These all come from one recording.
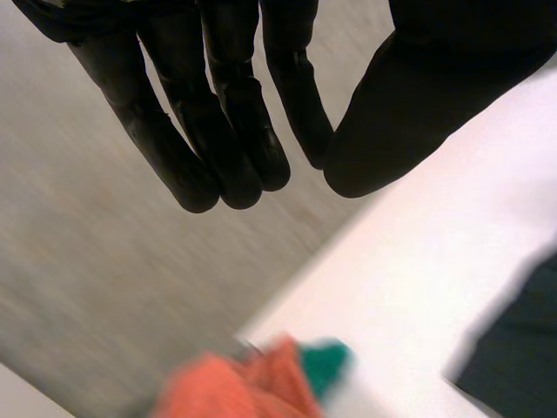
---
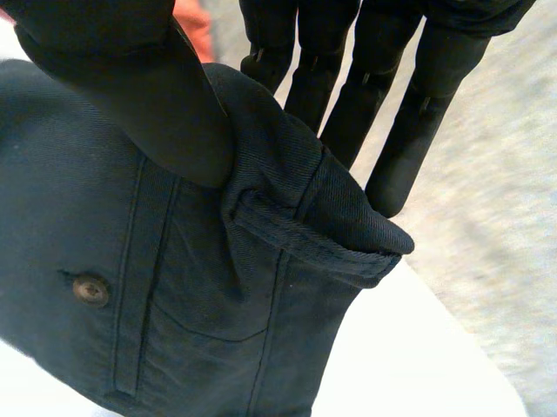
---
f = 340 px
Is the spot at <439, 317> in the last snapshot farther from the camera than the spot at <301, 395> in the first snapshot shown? Yes.
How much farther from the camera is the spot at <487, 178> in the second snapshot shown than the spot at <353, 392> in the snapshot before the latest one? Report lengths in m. 0.128 m.
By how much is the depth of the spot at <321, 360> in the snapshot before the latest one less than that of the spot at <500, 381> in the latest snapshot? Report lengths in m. 0.132 m.
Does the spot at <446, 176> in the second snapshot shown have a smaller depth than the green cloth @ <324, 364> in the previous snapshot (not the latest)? No.
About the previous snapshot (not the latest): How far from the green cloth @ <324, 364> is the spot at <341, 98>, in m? 0.694 m.
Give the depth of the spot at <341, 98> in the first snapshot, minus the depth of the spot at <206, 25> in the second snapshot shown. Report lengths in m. 0.282 m.
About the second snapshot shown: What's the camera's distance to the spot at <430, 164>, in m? 0.692 m.
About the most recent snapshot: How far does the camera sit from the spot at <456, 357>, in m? 0.633 m.
